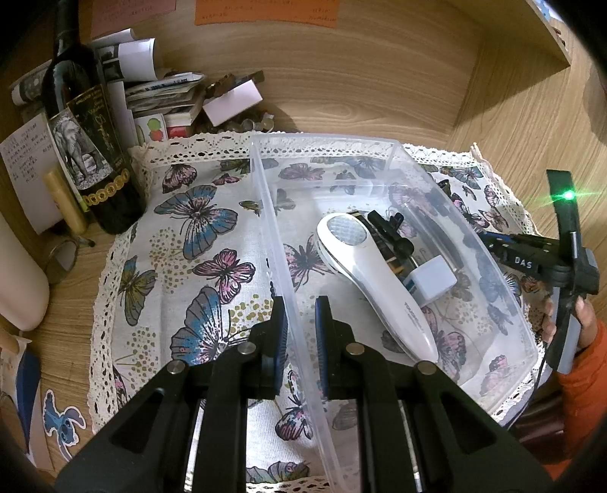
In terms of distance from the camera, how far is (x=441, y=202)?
18.7 cm

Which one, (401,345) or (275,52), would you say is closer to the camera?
(401,345)

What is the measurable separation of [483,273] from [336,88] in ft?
1.129

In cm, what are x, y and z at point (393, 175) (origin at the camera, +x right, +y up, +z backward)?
(10.5, 8.1, -25.0)

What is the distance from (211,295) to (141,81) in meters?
0.258

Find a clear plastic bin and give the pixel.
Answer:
(492, 288)

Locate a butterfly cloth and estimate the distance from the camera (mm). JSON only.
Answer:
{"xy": [197, 243], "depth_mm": 201}

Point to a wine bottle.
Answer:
[87,144]

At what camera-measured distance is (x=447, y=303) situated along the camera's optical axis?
192 millimetres

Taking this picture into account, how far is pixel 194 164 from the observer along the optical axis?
24.9 centimetres

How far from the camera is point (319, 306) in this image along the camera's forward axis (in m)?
0.110

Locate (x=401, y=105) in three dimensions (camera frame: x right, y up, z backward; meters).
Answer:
(0.187, 0.267, -0.360)

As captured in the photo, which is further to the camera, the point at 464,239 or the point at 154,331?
the point at 464,239

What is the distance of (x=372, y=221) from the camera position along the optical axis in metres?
0.223

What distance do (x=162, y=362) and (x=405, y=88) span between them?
51.7cm

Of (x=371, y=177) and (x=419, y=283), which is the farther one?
(x=371, y=177)

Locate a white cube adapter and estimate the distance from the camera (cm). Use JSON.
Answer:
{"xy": [434, 281], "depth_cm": 16.8}

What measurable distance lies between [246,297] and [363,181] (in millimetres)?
192

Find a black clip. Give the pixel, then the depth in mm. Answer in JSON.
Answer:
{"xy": [390, 231], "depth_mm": 213}

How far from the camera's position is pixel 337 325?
96 millimetres

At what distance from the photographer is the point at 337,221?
190 mm

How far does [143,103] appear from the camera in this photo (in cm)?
16.9
